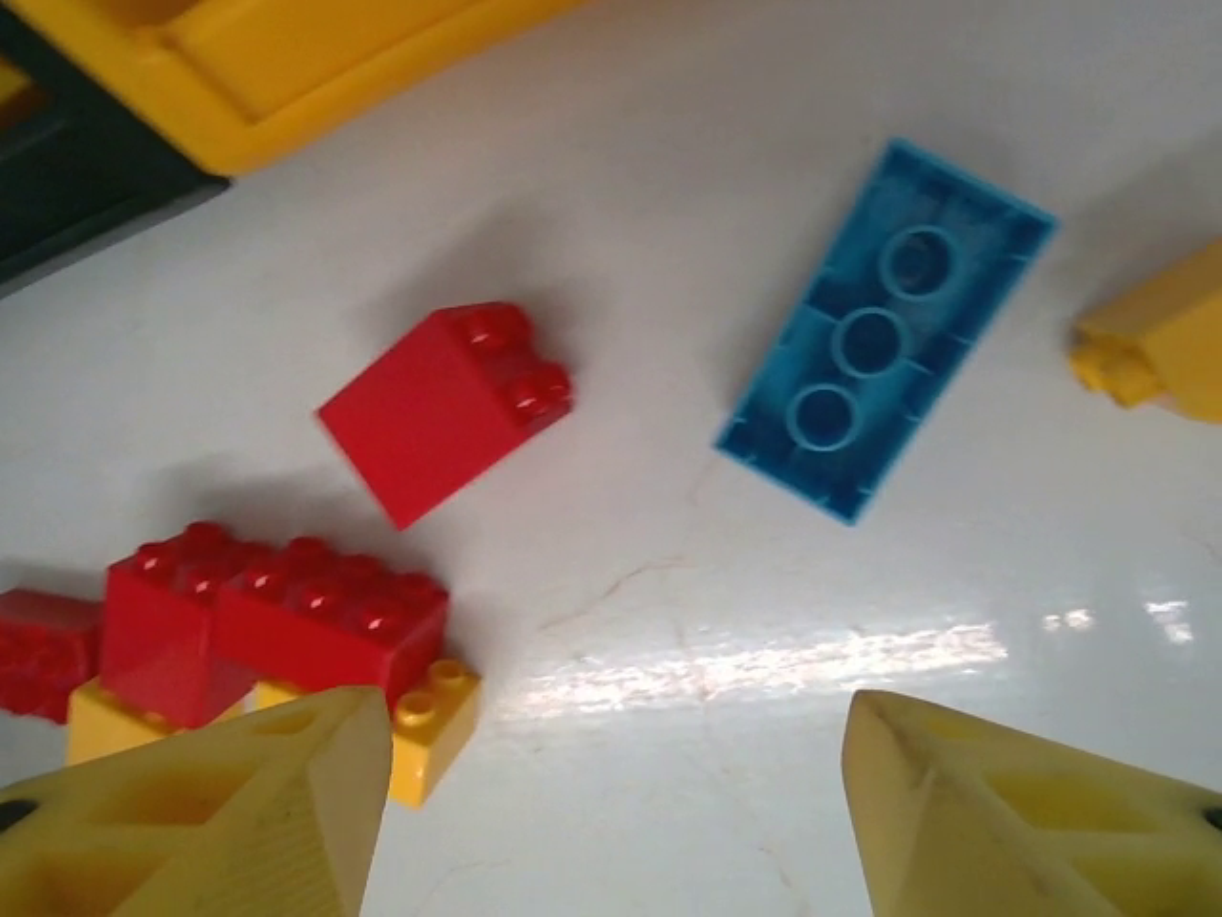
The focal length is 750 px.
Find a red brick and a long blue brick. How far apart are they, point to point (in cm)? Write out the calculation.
Red brick: pixel (443, 405), depth ≈ 15.1 cm
Long blue brick: pixel (883, 331), depth ≈ 13.8 cm
Difference across the image ≈ 8.5 cm
Depth difference = 15.1 - 13.8 = 1.3 cm
Total distance = √(difference across the image² + depth difference²) = √(8.5² + 1.3²) = 8.6 cm
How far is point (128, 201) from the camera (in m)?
0.16
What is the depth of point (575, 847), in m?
0.21
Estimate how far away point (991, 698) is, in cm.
16.9
